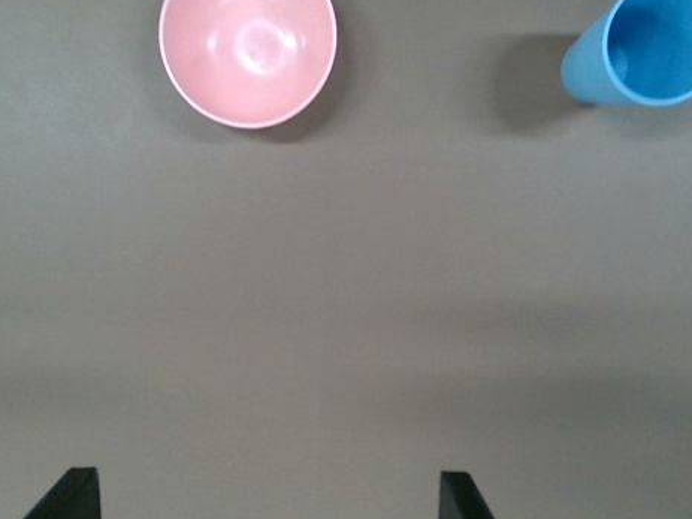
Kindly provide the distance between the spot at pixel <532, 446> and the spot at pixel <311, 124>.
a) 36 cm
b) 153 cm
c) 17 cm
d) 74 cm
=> a)
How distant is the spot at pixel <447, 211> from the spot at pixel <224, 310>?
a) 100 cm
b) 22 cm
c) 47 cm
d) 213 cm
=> b)
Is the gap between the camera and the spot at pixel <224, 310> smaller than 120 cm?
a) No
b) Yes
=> b)
